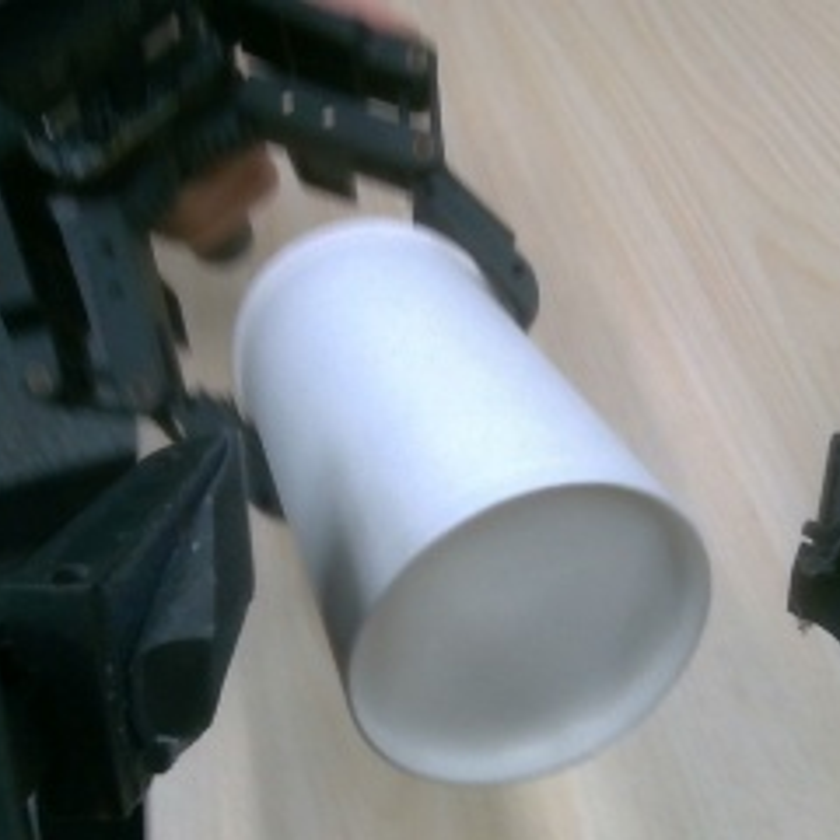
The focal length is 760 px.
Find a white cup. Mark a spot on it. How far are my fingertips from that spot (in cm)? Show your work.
Where the fingertips would meet: pixel (520, 464), depth ≈ 11.2 cm
White cup: pixel (404, 351), depth ≈ 13.2 cm
Forward = object depth - fingertip depth = 13.2 - 11.2 = 2.0 cm
Right of the fingertips ≈ -1.9 cm
Down from the fingertips ≈ -1.8 cm
Distance = sqrt(forward^2 + right^2 + down^2) = sqrt(2.0^2 + (-1.9)^2 + (-1.8)^2) = 3.3 cm
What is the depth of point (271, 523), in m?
0.24
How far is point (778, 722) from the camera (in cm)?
20.5
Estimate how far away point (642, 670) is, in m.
0.13
